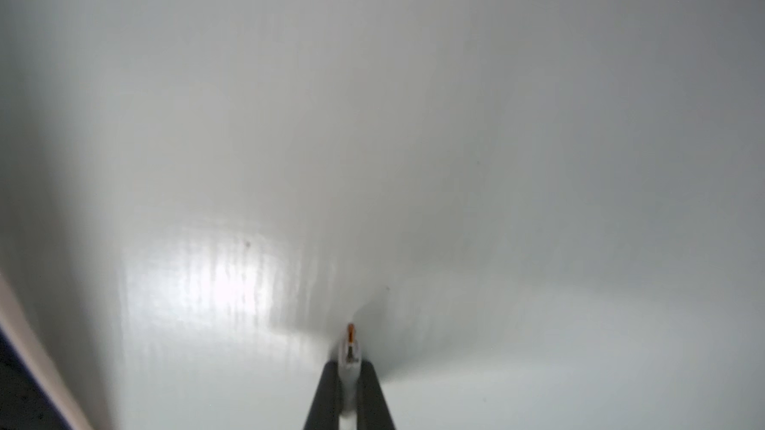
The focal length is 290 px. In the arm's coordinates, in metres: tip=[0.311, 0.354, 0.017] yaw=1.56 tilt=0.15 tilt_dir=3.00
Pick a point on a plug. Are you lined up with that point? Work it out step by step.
Plug: at (350, 346)
Spot straight below the gripper: (348, 371)
Offset right in the picture ≈ 0.001 m
Offset up in the picture ≈ 0.013 m
Picture right, in the arm's axes = (cos(yaw), sin(yaw)) = (cos(1.56), sin(1.56)) = (0.011, 1.000)
Picture up, in the arm's axes = (-sin(yaw), cos(yaw)) = (-1.000, 0.011)
Move = offset right * picture right + offset up * picture up = 0.001 * (0.011, 1.000) + 0.013 * (-1.000, 0.011) = (-0.013, 0.001) m
Target = tip + move = (0.311, 0.354) + (-0.013, 0.001) = (0.298, 0.355) m
Length of the move = sqrt((-0.013)^2 + 0.001^2) = 0.013 m
Lined up (within 0.02 m)? 0.013 < 0.02, so yes
